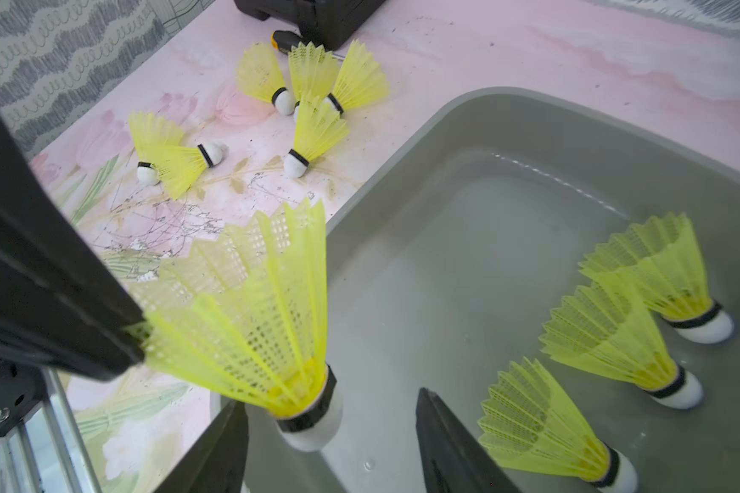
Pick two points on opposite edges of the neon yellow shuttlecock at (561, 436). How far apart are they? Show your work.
Real size ≈ 4.6 cm
Endpoints: (524, 470), (583, 417)
Size in pixels = √((583 − 524)² + (470 − 417)²) = 79 px
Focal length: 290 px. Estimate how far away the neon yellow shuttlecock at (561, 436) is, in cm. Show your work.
Depth = focal length × real size / size in pixels = 290 × 4.6 / 79 = 16.9 cm
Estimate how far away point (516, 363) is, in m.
0.20
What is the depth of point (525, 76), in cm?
31.6
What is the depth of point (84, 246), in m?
0.06
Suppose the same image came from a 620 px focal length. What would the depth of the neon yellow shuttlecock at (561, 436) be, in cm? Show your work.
Depth = focal length × real size / size in pixels = 620 × 4.6 / 79 = 36.1 cm
